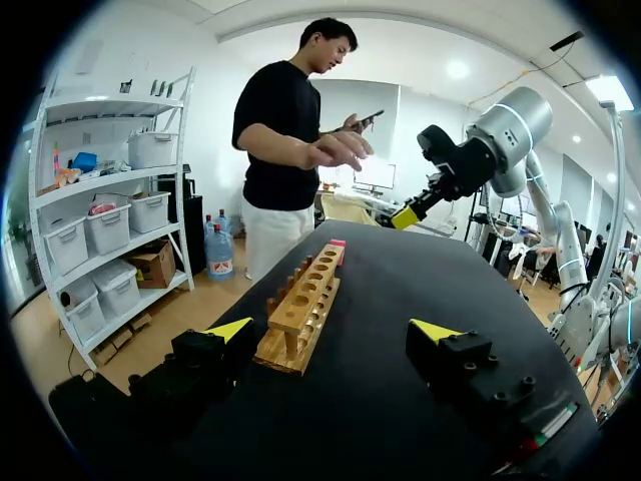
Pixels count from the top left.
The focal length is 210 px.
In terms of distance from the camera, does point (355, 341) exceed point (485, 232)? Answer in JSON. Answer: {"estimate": false}
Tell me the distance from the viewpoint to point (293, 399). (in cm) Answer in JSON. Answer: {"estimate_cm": 18.3}
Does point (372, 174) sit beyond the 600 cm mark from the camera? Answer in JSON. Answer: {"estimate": false}
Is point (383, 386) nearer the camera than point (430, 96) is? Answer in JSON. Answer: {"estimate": true}
